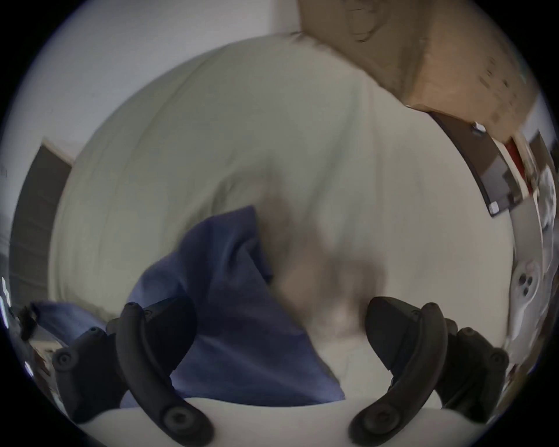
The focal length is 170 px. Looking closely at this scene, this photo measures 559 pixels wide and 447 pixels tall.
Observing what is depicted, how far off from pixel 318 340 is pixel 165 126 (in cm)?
24.3

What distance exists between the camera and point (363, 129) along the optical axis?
0.102m

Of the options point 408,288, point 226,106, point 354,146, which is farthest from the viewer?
point 226,106

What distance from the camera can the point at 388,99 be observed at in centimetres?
11.4

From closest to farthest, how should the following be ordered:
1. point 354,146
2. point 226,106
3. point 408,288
1. point 408,288
2. point 354,146
3. point 226,106

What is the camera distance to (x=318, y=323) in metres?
0.071

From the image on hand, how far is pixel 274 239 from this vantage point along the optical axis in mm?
86

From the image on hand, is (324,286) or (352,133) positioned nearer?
(324,286)

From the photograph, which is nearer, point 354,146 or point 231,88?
point 354,146

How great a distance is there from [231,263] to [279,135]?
0.300ft

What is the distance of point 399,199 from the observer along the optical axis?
0.276 ft

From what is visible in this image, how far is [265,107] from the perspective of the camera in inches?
4.79

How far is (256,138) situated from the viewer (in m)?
0.110

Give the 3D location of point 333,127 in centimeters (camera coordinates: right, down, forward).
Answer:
(4.0, -7.1, 10.5)

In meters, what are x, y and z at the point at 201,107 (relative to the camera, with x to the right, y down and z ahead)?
(-0.085, -0.127, 0.139)

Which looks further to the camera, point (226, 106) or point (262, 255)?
point (226, 106)

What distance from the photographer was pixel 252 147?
10.8 centimetres

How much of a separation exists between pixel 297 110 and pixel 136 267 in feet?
0.592

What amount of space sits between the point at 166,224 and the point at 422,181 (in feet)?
0.603

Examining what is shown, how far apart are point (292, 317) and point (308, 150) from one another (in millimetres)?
99

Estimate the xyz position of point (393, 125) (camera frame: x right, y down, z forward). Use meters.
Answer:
(0.097, -0.083, 0.102)

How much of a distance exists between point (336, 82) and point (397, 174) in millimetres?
125

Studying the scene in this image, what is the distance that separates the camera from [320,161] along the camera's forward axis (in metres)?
0.097
